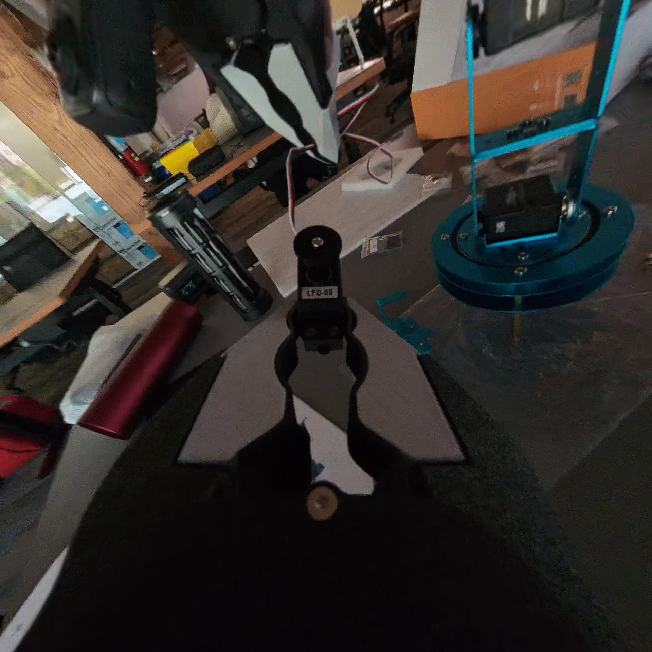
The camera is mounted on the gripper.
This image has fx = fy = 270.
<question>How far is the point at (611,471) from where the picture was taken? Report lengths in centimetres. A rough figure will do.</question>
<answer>15 centimetres from the camera.</answer>
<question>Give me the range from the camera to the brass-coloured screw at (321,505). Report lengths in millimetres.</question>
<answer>The brass-coloured screw at (321,505) sits about 52 millimetres away.</answer>
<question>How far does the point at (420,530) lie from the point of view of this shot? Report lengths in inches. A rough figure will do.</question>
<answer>Approximately 2 inches.</answer>
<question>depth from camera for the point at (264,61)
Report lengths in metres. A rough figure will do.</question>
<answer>Roughly 0.17 metres.</answer>
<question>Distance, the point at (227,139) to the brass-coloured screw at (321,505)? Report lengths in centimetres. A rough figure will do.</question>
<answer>About 183 centimetres apart.</answer>
